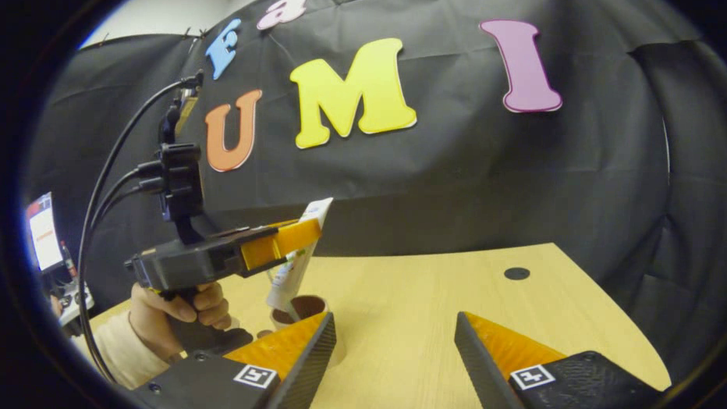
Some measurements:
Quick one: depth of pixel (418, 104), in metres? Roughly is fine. Approximately 0.56 metres.
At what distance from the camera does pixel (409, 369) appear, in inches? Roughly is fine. I'd estimate 10 inches.
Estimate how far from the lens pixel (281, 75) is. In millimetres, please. Approximately 717 millimetres.
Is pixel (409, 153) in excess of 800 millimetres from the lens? No.
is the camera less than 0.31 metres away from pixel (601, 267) No.
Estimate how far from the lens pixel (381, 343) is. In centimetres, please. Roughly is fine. I'd say 31 centimetres.
